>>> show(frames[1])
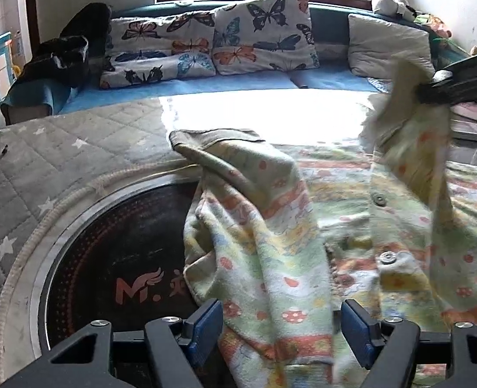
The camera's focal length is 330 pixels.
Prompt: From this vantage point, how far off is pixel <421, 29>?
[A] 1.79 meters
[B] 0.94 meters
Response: [A] 1.79 meters

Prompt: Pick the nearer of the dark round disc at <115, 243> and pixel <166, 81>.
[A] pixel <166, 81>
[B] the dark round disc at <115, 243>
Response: [B] the dark round disc at <115, 243>

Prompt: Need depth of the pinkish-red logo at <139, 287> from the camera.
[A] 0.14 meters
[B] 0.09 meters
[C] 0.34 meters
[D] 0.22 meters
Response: [D] 0.22 meters

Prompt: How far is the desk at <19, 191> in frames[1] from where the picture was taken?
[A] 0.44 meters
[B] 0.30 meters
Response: [B] 0.30 meters

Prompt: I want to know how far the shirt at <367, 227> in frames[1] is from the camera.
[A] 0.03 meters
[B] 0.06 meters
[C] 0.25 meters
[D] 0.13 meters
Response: [C] 0.25 meters

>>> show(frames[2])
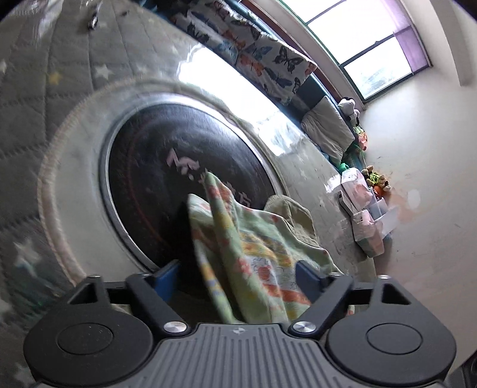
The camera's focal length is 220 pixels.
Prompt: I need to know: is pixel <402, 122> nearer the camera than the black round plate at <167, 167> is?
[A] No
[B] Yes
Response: [A] No

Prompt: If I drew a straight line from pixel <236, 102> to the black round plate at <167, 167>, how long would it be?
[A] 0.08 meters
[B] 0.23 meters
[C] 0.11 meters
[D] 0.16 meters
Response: [B] 0.23 meters

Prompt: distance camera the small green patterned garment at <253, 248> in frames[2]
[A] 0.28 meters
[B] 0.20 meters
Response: [B] 0.20 meters

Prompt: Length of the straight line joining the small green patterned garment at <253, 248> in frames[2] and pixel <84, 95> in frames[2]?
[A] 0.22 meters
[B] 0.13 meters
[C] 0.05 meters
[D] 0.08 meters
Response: [A] 0.22 meters

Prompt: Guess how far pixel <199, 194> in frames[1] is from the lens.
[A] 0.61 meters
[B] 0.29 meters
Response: [B] 0.29 meters

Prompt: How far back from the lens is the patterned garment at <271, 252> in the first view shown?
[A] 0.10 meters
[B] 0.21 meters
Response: [B] 0.21 meters

